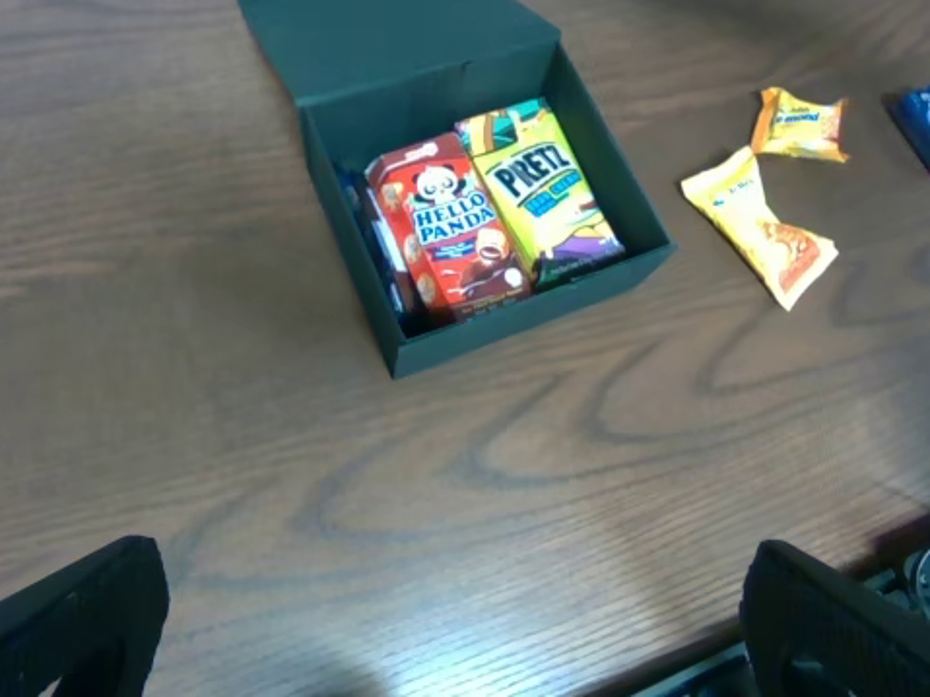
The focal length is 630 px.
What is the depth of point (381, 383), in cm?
44.8
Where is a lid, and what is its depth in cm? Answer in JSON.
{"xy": [342, 45], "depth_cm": 45.2}
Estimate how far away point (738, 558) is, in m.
0.44
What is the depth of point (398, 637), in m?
0.40
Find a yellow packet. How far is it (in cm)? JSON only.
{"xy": [787, 253], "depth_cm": 49.7}
